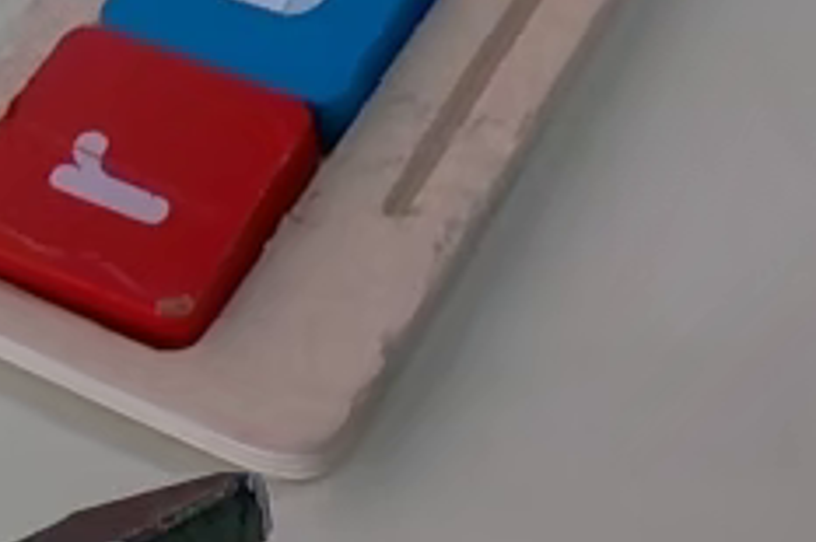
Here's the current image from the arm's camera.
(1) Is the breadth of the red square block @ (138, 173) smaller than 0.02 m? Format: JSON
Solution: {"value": false}
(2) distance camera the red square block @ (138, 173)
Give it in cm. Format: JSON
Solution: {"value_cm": 15.0}
